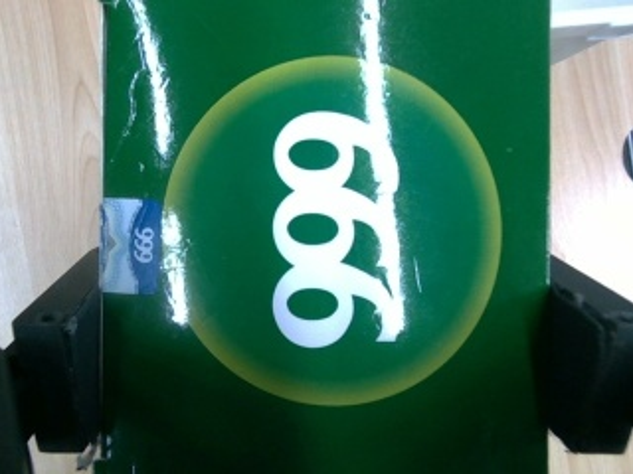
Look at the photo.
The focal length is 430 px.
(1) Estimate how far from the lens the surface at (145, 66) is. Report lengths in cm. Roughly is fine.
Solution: 7
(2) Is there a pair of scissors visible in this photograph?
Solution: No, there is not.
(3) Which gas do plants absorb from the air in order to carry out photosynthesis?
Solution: Carbon dioxide
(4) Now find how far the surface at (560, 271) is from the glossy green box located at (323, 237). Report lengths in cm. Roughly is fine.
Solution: 5
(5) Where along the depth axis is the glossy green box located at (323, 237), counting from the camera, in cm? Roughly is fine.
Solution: 7
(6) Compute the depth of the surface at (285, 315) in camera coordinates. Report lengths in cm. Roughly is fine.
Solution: 7
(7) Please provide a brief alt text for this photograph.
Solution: Glossy green box between black gripper jaws
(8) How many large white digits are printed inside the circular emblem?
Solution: Three
